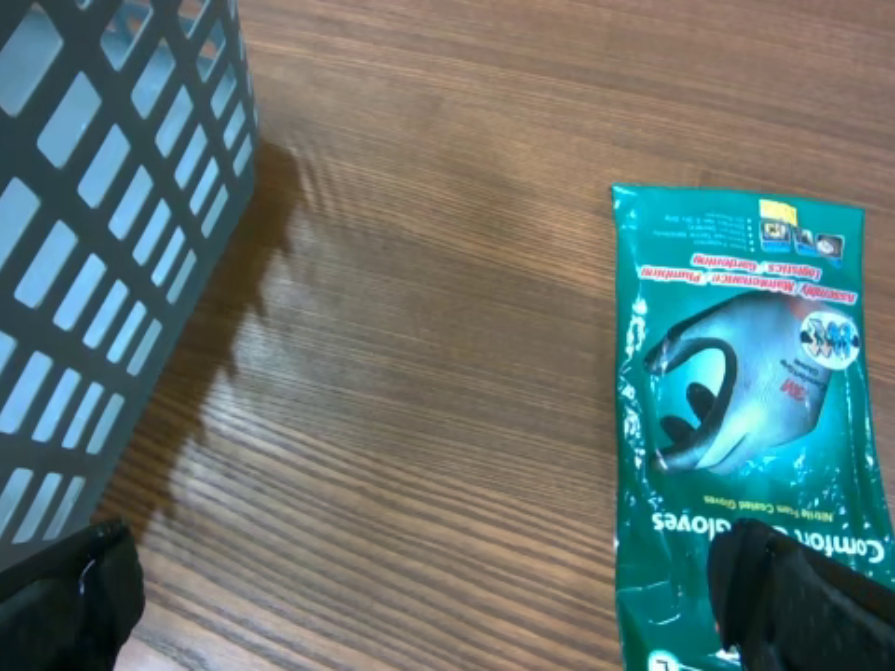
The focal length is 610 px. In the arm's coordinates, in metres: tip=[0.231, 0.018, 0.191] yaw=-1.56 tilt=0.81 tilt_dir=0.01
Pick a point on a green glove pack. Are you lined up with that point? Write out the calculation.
Green glove pack: at (741, 383)
Spot straight below the gripper: (424, 557)
Error right in the image ≈ 0.157 m
Error up in the image ≈ 0.084 m
Image right, in the arm's axes = (cos(yaw), sin(yaw)) = (cos(-1.56), sin(-1.56)) = (0.011, -1.000)
Image up, in the arm's axes = (-sin(yaw), cos(yaw)) = (1.000, 0.011)
Move = error right × image right + error up × image up = 0.157 × (0.011, -1.000) + 0.084 × (1.000, 0.011) = (0.086, -0.156) m
Goal = tip + move = (0.231, 0.018) + (0.086, -0.156) = (0.317, -0.138) m
Distance to move = √(0.086² + (-0.156)²) = 0.178 m
Lined up (within 0.02 m)? 0.178 ≥ 0.02, so no
